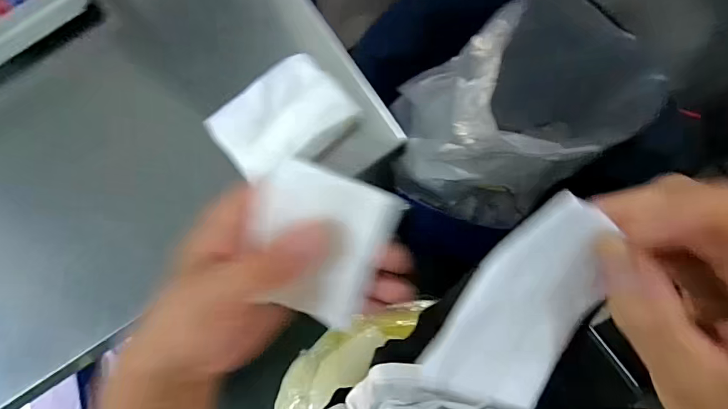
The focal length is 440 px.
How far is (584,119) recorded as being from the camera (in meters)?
0.849

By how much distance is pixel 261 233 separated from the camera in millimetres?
244

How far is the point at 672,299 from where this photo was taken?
6.11 inches

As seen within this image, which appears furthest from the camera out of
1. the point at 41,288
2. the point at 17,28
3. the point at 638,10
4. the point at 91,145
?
the point at 41,288

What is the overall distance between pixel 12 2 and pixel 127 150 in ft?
0.990

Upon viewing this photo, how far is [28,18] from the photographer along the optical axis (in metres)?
0.382

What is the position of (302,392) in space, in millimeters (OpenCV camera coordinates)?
(-89, 278, 653)

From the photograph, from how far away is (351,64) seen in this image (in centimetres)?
37.9

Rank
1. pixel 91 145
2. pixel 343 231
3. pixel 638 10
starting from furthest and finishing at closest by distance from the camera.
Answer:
1. pixel 638 10
2. pixel 91 145
3. pixel 343 231

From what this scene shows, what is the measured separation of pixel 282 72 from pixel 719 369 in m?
0.330

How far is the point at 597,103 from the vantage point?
0.821 m

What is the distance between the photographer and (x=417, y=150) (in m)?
0.798

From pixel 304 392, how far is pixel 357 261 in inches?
19.23

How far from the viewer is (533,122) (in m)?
0.920

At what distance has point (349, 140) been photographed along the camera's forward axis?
0.366 meters

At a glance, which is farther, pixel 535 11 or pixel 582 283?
pixel 535 11

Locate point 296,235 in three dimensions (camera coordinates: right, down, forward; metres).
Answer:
(-0.036, 0.017, 0.240)

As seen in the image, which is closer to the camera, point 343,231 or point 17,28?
point 343,231

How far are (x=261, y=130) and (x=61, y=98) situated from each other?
33.4 cm

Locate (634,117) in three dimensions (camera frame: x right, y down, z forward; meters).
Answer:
(0.489, -0.157, 0.773)

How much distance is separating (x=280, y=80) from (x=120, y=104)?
0.374 metres

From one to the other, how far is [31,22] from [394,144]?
1.032ft

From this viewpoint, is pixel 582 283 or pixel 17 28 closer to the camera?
pixel 582 283
